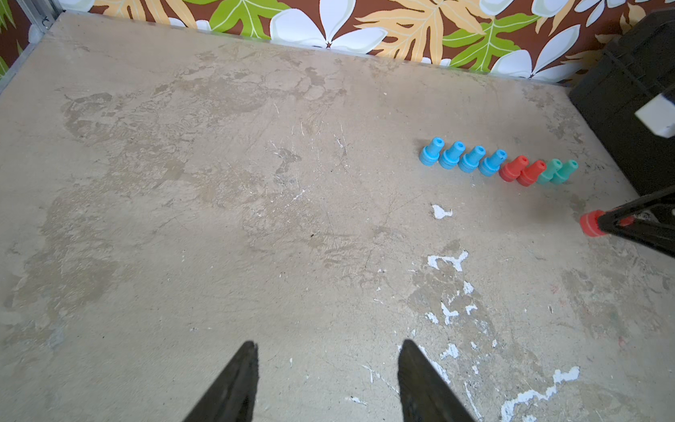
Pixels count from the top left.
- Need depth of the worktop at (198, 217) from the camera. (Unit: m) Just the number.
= 0.301
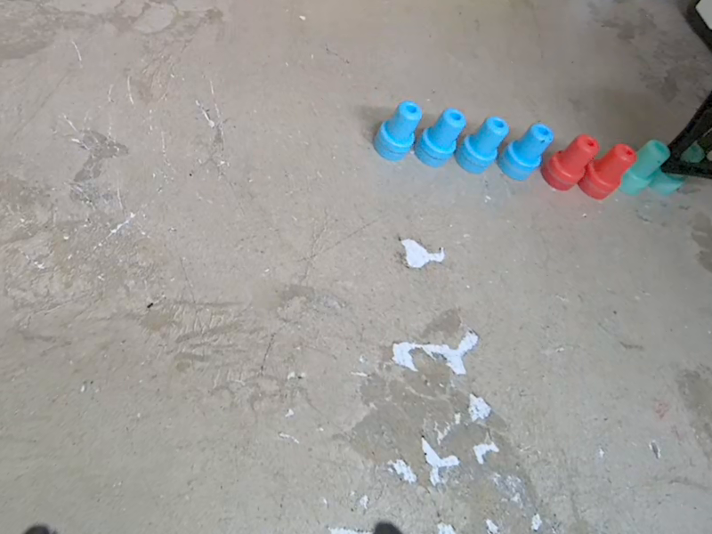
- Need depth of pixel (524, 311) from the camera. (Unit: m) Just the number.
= 0.430
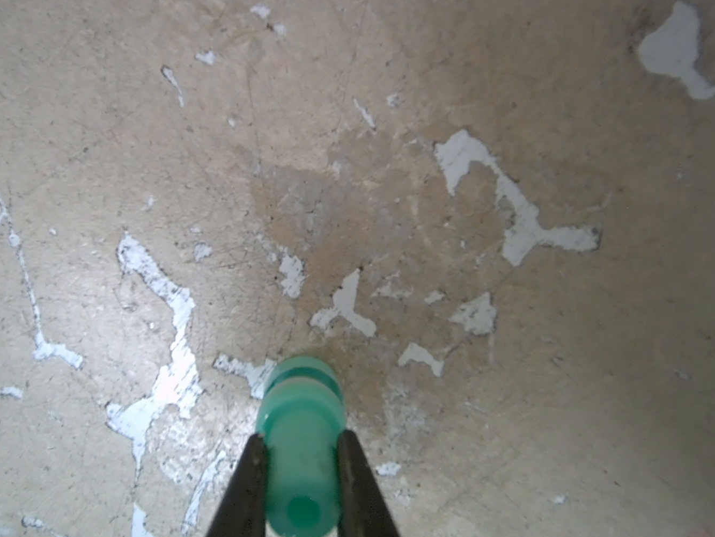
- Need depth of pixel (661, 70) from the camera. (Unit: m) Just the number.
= 0.127
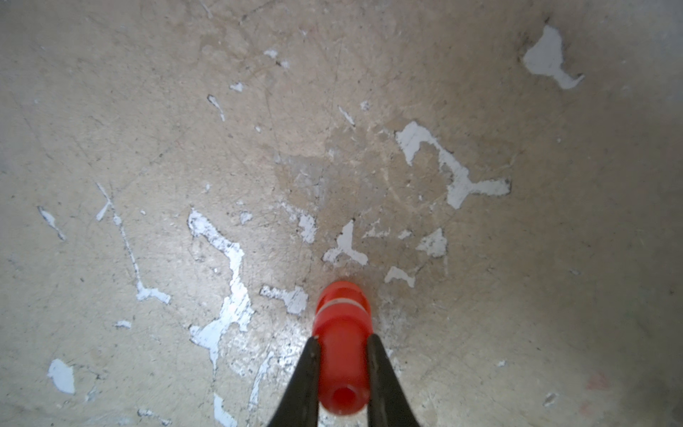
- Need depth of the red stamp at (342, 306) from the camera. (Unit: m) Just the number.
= 0.101
